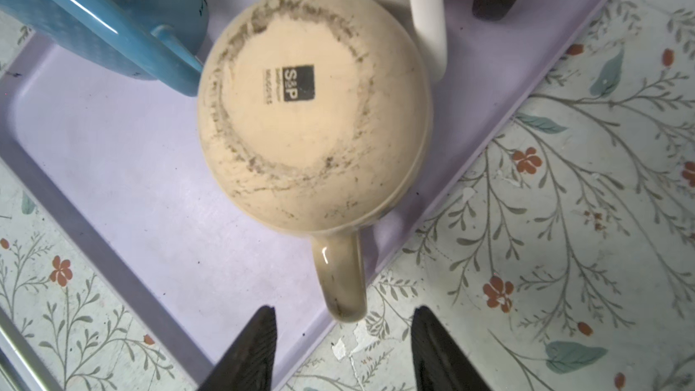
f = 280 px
(1) What left-right and up-down translation of the end effector aligns it with the tray at (92, 134), leaving depth alone? Round it. Reply in plain English.
Solution: It needs 7 inches to the left and 1 inch up.
(2) How far forward, along the gripper's axis, is the tray at (92, 134) from the tips of the jaws? Round it. Reply in plain English.
Solution: Looks like 5 inches.
(3) How far does the arm still need to advance before the fingertips are even with the handle at (335, 249)? Round it. Reply in plain English.
Solution: I'd say 1 inch.
(4) Given the gripper's current pointing direction, how far ahead of the fingertips is the cream mug at (315, 96)? Round it. Reply in plain English.
Solution: 1 inch forward.
